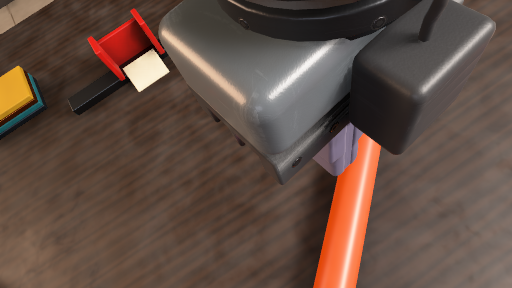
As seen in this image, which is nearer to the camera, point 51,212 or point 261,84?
point 261,84

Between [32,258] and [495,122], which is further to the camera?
[32,258]

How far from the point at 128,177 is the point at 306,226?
0.254 m

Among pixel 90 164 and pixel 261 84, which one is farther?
pixel 90 164

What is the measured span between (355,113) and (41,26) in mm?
751

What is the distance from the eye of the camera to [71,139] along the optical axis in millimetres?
530

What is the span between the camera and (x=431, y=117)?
0.337ft

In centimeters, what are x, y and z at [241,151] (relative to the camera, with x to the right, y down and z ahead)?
(-1.9, 1.0, 45.6)

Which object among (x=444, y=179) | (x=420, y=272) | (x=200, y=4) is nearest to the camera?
(x=200, y=4)

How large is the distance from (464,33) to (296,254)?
1.105 feet

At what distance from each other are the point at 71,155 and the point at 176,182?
0.606ft

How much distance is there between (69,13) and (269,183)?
1.778 ft

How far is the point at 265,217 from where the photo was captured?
411 mm

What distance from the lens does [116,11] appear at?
0.638 meters

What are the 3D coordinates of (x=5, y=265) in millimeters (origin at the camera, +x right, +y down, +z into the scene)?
(-337, 163, 461)

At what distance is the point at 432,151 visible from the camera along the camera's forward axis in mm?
402

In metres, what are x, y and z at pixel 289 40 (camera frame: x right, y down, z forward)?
(0.008, -0.025, 0.083)

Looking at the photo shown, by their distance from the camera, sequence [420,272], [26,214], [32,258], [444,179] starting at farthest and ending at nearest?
[26,214]
[32,258]
[444,179]
[420,272]

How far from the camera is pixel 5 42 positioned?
0.672m

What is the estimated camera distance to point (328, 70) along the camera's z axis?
8.6cm

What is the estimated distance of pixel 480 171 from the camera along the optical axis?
38.1 cm

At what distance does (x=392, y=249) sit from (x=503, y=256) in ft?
0.341

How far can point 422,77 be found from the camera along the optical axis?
0.082 metres
